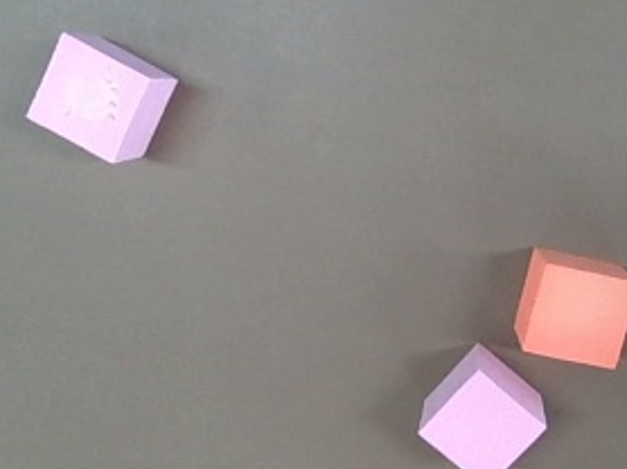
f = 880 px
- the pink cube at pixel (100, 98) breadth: 76 millimetres.
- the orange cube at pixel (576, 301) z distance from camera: 557 millimetres.
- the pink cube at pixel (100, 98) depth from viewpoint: 547 millimetres.
